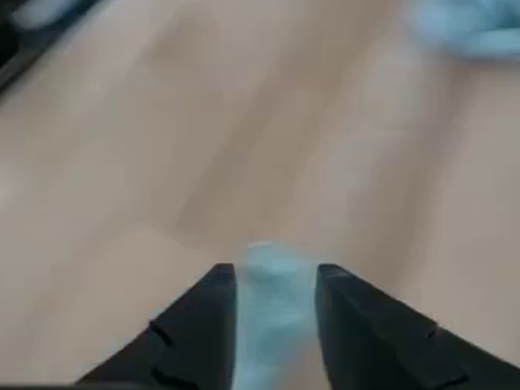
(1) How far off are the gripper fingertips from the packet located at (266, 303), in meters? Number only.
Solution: 0.046
